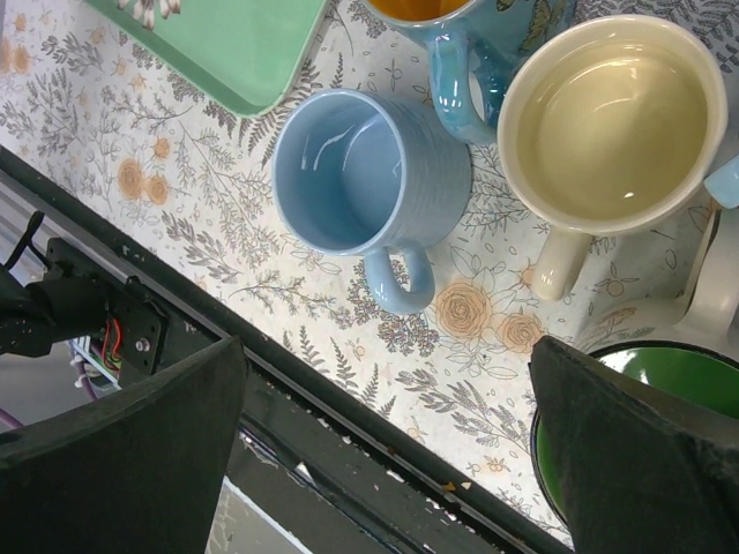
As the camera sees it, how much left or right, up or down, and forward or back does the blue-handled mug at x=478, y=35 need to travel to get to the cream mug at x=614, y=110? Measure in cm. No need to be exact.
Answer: Right by 9 centimeters; down by 1 centimeter; forward by 6 centimeters
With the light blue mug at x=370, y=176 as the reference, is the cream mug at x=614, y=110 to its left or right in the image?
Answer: Right
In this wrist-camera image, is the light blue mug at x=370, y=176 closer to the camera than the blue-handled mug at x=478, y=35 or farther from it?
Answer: Farther
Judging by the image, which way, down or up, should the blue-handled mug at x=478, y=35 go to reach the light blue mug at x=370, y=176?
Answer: Down
